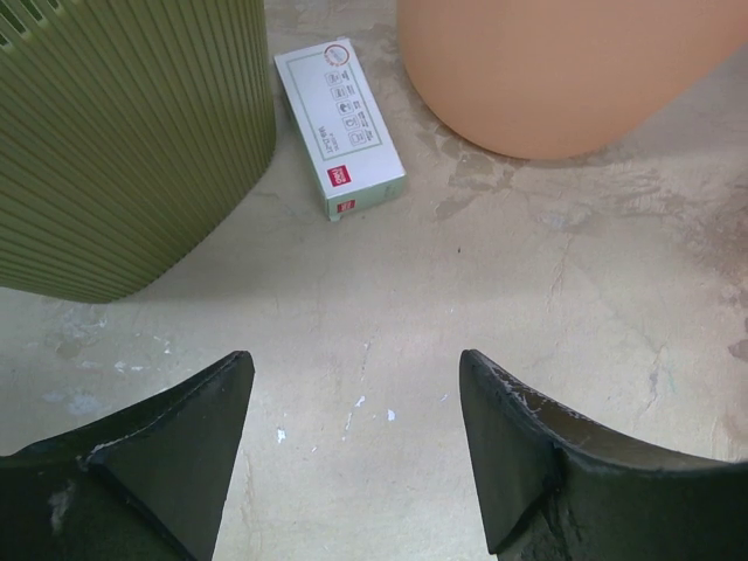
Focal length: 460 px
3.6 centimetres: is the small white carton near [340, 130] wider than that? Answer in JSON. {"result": true}
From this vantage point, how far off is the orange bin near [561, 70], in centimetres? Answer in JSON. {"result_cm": 23.7}
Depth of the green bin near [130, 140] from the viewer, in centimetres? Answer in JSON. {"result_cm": 20.1}
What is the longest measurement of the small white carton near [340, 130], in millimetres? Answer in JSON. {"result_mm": 116}
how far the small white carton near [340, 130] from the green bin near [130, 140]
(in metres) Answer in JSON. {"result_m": 0.134}
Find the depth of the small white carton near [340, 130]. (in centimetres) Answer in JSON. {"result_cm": 29.8}
